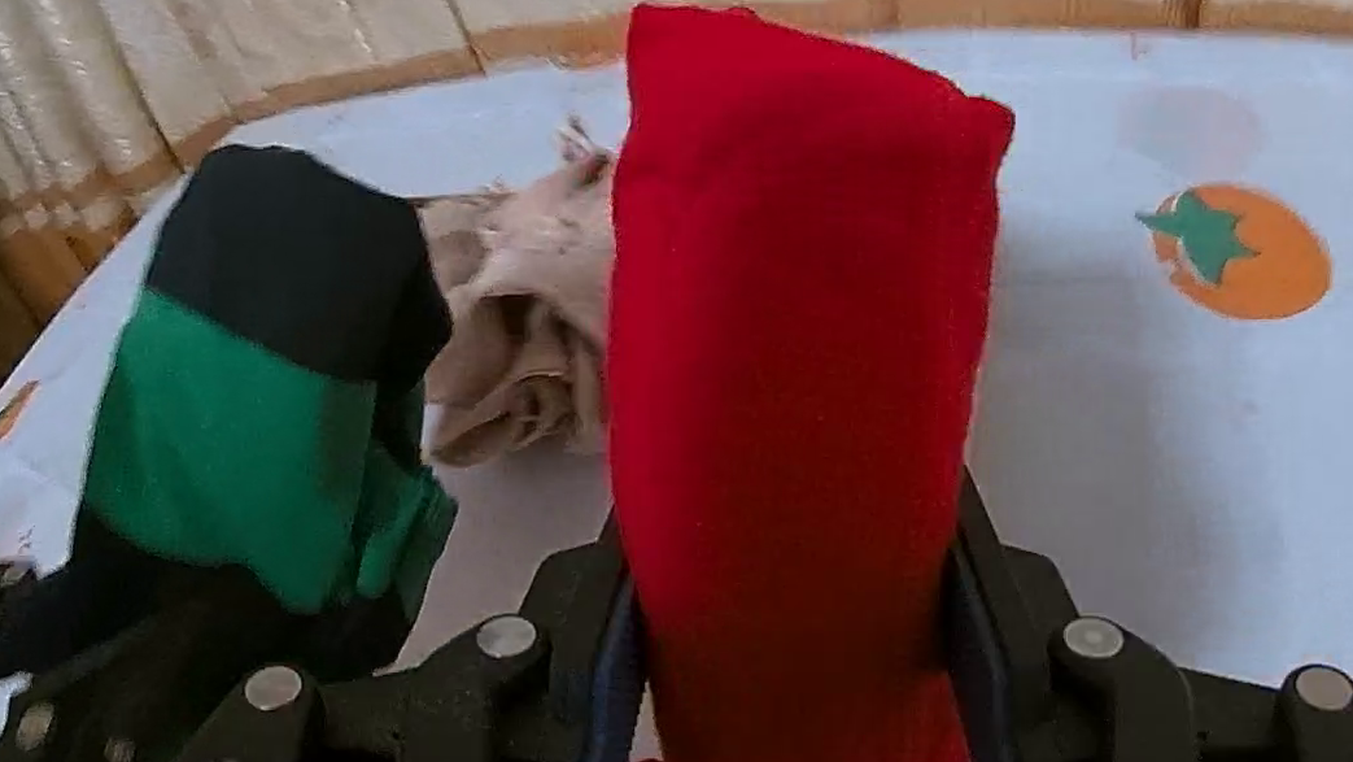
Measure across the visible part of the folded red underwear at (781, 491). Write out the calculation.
True size ≈ 4.4 cm
Edges: (610, 486), (959, 497)
Size in pixels = sqrt((959 - 610)^2 + (497 - 486)^2) = 349 px
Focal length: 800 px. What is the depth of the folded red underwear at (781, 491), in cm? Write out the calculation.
Distance from the camera = focal length * true size / size in pixels = 800 * 4.4 / 349 = 10.1 cm
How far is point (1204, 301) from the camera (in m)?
0.275
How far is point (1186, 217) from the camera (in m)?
0.312
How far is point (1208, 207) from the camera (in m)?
0.315
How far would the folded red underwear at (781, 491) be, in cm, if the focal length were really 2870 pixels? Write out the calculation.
Distance from the camera = focal length * true size / size in pixels = 2870 * 4.4 / 349 = 36.2 cm
